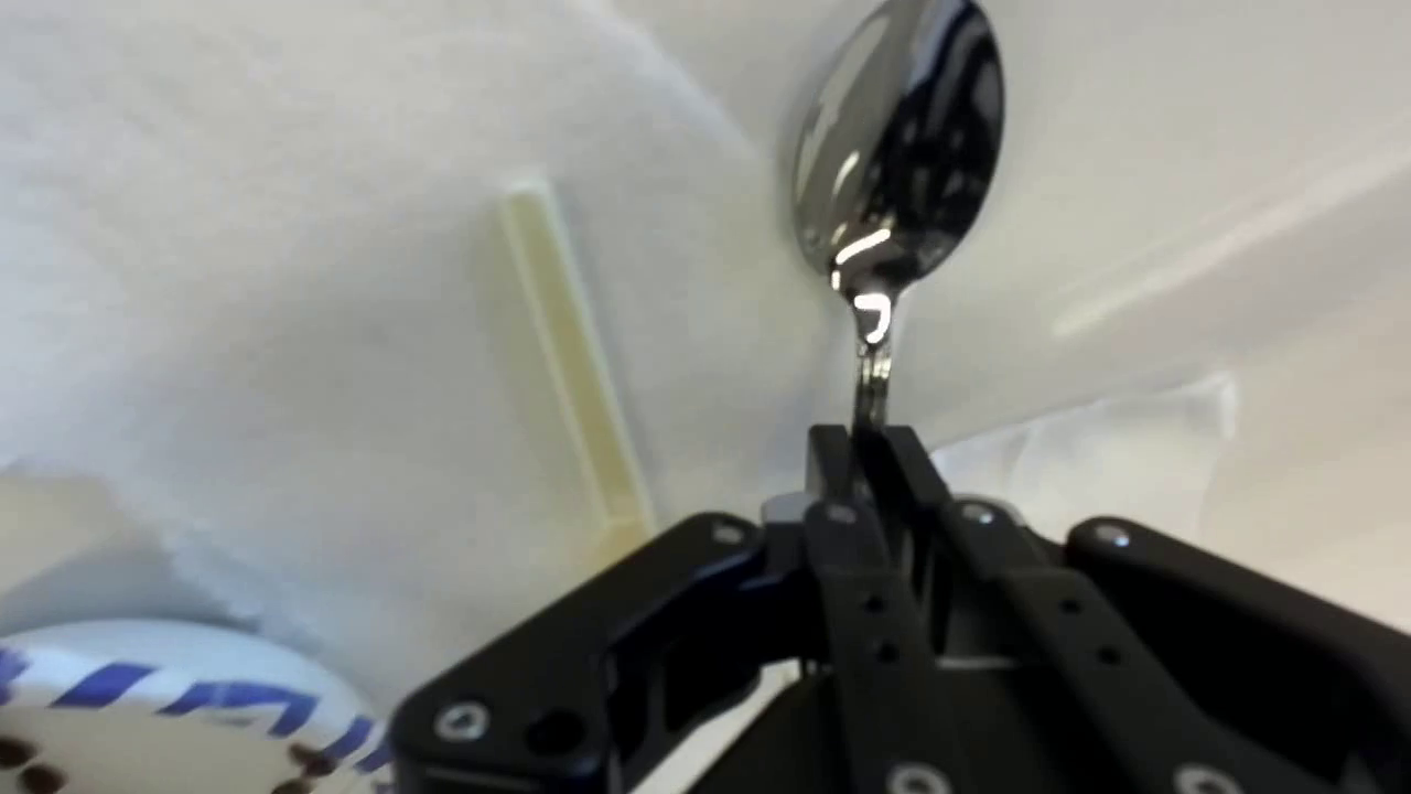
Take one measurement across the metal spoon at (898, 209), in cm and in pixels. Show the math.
Real span ≈ 3.4 cm
Edge pixels: (794, 163), (961, 237)
Span in the image = sqrt((961 - 794)^2 + (237 - 163)^2) = 183 px
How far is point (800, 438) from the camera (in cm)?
18.5
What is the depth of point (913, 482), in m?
0.141
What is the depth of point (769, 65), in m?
0.131
